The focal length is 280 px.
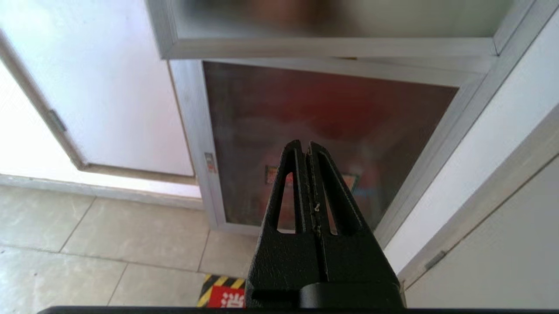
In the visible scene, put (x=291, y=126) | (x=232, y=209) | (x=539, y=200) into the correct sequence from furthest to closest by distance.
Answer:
(x=232, y=209)
(x=291, y=126)
(x=539, y=200)

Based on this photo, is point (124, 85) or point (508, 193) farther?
point (124, 85)

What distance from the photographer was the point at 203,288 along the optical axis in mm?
1103

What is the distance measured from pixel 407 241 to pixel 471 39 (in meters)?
0.62

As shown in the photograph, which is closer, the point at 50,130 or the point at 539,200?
the point at 539,200

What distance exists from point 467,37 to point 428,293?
639mm

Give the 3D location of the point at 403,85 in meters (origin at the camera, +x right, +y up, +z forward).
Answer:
(0.255, 0.148, 0.584)

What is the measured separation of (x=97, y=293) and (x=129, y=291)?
11.6cm

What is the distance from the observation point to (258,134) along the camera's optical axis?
72.8cm

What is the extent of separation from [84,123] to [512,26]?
1.28 metres

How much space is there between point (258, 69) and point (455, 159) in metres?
0.52

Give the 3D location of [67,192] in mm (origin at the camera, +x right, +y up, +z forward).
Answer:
(-1021, -172, 1345)

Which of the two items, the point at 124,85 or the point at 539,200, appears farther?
the point at 124,85

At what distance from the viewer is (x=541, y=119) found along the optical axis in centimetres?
44.8

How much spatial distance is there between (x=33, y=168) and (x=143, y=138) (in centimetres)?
61.2

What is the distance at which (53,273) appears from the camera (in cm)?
109.9

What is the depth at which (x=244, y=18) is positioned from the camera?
418 millimetres

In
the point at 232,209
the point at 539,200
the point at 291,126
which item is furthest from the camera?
the point at 232,209

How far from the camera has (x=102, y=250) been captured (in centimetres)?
117.4

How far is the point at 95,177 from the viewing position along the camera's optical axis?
4.141ft

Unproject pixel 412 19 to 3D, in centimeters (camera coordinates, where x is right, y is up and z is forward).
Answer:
(21.1, 21.9, 44.8)

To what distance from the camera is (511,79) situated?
0.53 m

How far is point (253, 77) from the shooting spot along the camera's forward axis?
24.08 inches
